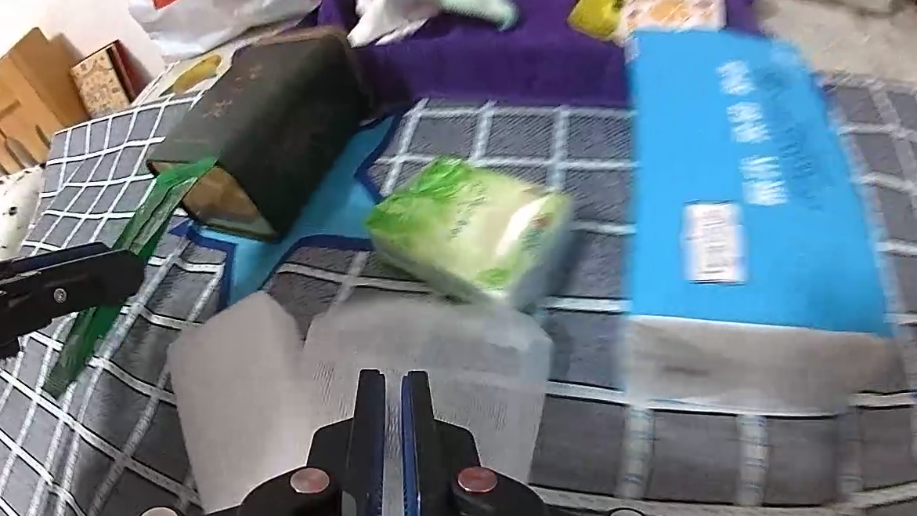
Q1. length the green tissue packet seen at 484,235 please
(Unit: centimetres) No need to be exact.
A1. Approximately 8 cm

Q2. What's nearer the camera in this picture, the grey checked cloth or the green tissue packet seen at 484,235?
A2. The grey checked cloth

